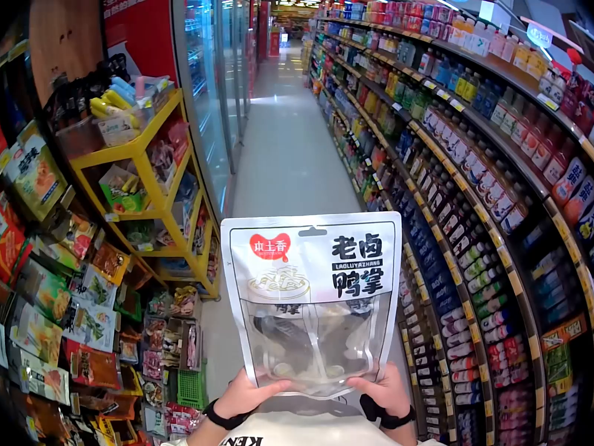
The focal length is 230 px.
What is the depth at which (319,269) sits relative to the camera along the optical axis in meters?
0.23

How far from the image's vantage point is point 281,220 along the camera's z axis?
23.0 centimetres

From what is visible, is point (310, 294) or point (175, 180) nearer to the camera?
point (310, 294)

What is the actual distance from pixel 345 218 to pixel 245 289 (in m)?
0.13

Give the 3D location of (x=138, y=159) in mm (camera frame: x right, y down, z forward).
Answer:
(-478, -186, 543)

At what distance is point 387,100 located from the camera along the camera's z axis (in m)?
1.38

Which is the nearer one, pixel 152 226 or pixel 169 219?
pixel 169 219

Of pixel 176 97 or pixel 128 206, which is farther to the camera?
pixel 176 97

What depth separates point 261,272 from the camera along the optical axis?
9.04 inches

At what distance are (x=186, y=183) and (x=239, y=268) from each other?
1.06 m

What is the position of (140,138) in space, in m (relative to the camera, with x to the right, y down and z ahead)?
(-0.466, -0.248, 0.524)

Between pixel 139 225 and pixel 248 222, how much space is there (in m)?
0.91

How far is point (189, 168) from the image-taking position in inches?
44.60

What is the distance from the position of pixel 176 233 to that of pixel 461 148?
133.4 cm

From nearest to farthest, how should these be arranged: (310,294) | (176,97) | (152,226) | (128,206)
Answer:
(310,294) → (128,206) → (176,97) → (152,226)

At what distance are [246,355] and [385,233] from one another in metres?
0.23

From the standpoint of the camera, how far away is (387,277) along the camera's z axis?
0.765 ft

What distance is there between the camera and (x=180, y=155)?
0.90 metres

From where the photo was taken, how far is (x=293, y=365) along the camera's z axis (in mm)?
247

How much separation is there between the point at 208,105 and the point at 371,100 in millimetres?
1290

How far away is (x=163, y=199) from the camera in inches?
28.83

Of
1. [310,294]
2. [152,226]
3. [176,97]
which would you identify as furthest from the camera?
[152,226]

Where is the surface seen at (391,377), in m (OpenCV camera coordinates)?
(0.129, 0.215, 0.243)
